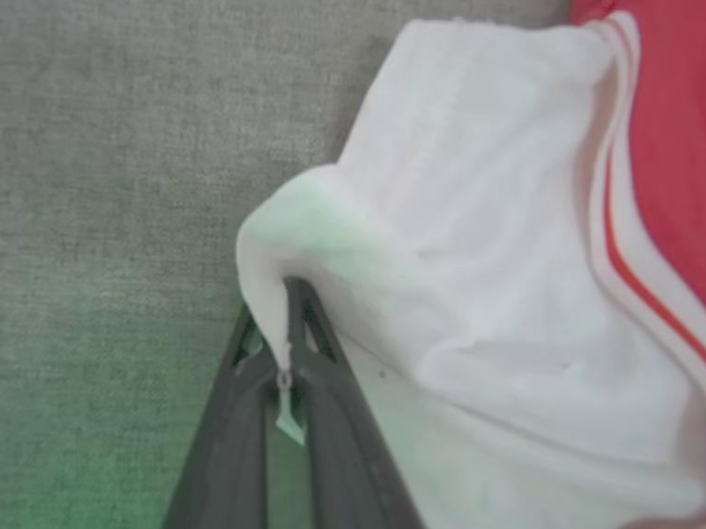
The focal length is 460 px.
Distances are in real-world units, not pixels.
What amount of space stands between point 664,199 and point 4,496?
17.0cm

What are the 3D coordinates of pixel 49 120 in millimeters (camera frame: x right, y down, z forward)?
(-68, -32, 91)

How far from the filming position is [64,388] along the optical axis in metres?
0.089

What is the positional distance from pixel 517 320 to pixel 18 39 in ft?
0.445

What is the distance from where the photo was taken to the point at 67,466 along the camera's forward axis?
8.9 centimetres

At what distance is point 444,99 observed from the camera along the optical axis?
11.4 cm

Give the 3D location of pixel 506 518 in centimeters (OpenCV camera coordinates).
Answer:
(3.4, 5.7, 11.3)

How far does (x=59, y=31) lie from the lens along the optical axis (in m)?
0.094

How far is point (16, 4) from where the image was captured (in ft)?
0.304

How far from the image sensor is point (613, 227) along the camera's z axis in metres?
0.124

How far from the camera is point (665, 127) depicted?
13.2cm

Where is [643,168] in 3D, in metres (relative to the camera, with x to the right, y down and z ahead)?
(0.075, -0.025, 0.128)

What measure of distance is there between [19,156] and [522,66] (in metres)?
0.123

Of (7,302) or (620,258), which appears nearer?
(7,302)

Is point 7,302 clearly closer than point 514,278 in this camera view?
Yes

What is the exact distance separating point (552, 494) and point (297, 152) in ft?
0.318

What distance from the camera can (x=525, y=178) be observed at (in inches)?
4.69

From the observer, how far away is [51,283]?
8.8cm

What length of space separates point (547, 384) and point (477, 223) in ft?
0.131

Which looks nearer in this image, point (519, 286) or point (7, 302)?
point (7, 302)

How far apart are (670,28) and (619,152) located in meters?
0.046
